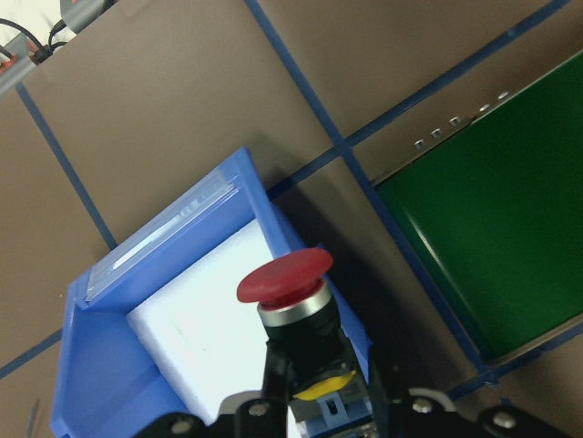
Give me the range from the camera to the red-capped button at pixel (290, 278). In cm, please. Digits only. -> 15.2
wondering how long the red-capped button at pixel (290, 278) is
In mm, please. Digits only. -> 38
